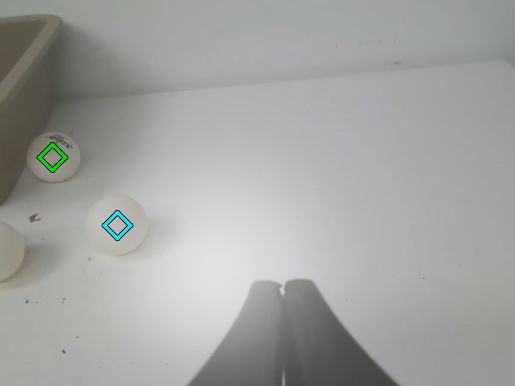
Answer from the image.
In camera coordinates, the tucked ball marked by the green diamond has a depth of 41.7 cm.
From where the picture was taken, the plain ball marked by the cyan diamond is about 34.4 cm away.
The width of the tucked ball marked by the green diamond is 3.9 cm.
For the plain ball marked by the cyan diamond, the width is 3.8 cm.
